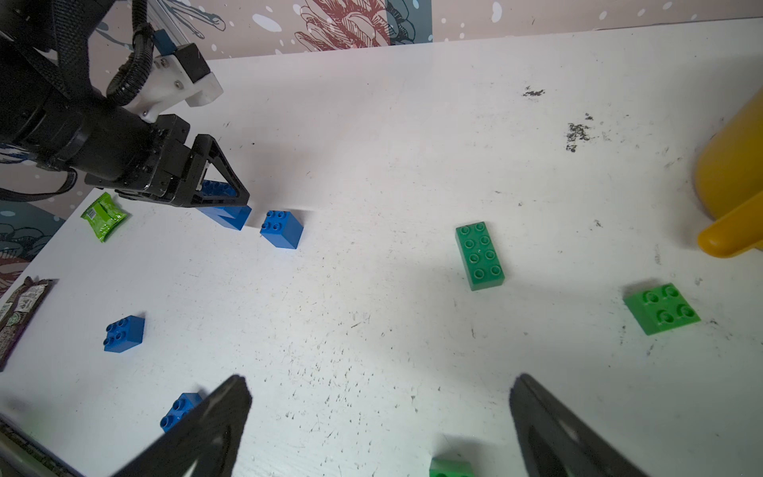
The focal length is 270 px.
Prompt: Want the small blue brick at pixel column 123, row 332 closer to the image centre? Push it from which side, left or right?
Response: Left

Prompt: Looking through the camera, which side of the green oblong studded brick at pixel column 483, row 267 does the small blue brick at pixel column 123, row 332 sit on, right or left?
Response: Left

